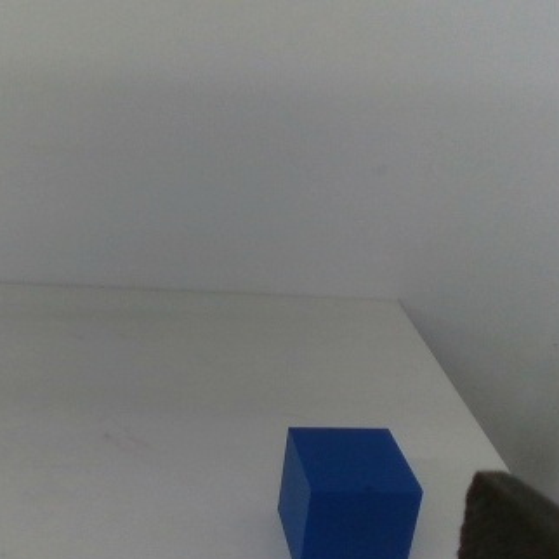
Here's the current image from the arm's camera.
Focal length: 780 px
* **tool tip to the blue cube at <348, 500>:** 9.1 inches.
